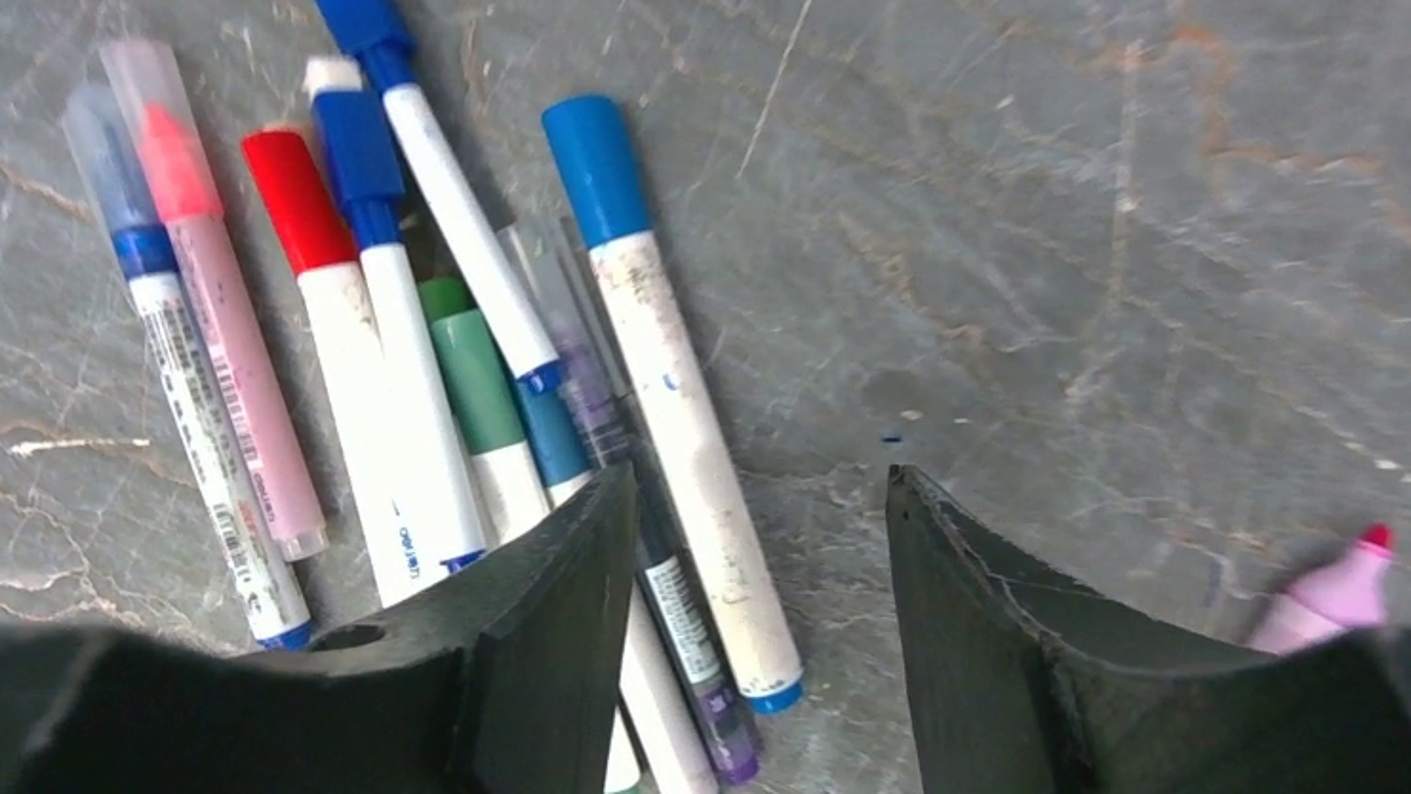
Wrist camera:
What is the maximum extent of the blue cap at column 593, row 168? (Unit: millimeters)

approximately 31 millimeters

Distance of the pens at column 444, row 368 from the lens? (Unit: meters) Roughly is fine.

approximately 0.17 meters

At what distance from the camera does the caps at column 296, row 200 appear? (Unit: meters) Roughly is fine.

approximately 0.17 meters

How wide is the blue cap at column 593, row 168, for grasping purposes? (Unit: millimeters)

approximately 17 millimeters

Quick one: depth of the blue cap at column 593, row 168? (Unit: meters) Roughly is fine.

approximately 0.17 meters

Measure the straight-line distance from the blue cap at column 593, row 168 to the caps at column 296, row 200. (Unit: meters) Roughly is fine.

approximately 0.06 meters

